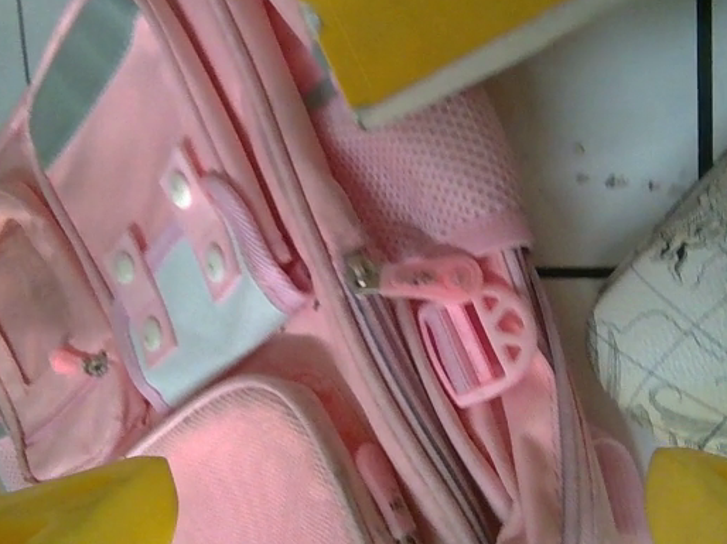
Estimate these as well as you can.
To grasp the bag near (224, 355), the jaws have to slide left.
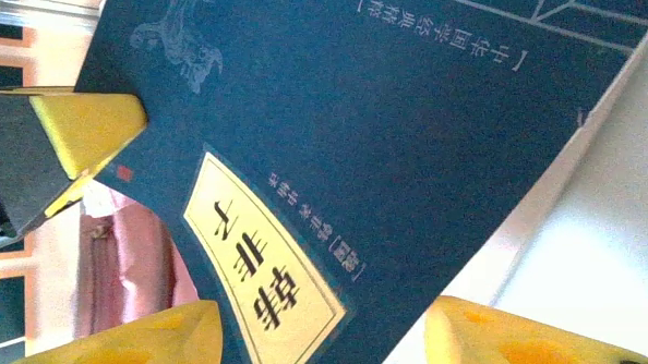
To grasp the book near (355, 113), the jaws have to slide right.
